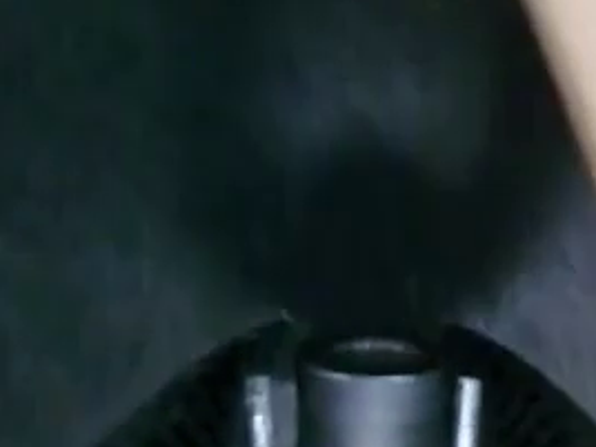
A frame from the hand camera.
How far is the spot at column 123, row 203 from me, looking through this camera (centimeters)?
15.6 cm.
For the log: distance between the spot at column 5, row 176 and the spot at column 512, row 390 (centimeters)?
Looks like 8.1 cm.
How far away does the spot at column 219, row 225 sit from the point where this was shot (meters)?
Approximately 0.156 m.
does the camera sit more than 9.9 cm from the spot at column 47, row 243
Yes.
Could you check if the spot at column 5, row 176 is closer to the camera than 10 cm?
No.
